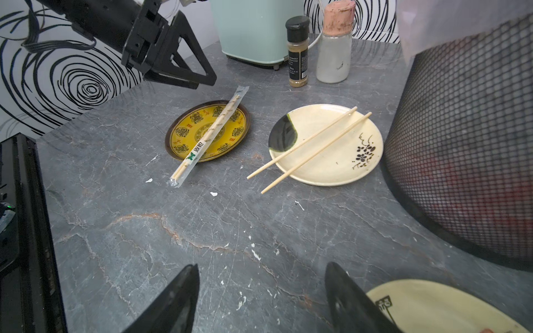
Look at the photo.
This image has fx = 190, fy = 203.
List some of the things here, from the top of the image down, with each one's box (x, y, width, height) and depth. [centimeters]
1. light green appliance: [210, 0, 94, 69], 40.0 cm
2. spice bottle: [316, 0, 40, 84], 34.4 cm
3. spice bottle: [285, 16, 25, 71], 30.8 cm
4. glass jar: [316, 32, 36, 52], 35.0 cm
5. glass jar: [287, 38, 22, 49], 33.6 cm
6. wrapped disposable chopsticks: [167, 86, 82, 101], 25.2 cm
7. wooden chopstick: [170, 94, 70, 87], 30.0 cm
8. yellow patterned plate: [165, 100, 85, 62], 35.2 cm
9. cream oval plate: [269, 104, 114, 82], 25.1 cm
10. cream oval plate: [367, 279, 162, 54], 14.8 cm

